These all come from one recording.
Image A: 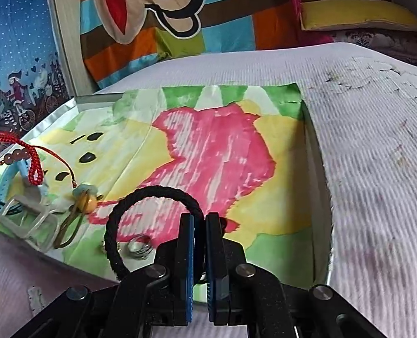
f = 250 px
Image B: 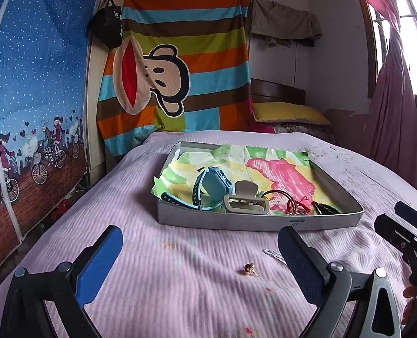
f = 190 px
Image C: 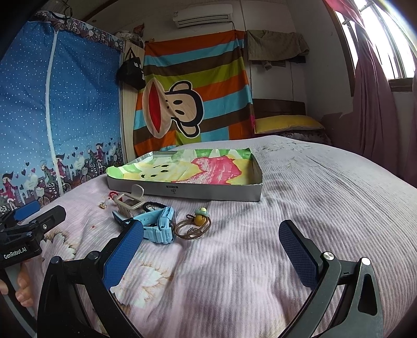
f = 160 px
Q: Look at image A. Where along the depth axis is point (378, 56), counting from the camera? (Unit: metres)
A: 0.365 m
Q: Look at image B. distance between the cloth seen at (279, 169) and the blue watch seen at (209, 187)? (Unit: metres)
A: 0.216 m
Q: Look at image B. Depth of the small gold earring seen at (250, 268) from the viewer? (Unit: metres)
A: 0.168 m
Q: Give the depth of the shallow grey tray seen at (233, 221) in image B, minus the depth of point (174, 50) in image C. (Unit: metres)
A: -1.235 m
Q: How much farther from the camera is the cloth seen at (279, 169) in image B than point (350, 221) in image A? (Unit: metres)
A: 0.247 m
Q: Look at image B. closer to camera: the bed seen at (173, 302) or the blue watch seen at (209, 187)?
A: the bed
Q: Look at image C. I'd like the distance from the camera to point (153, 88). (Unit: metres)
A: 1.462 m
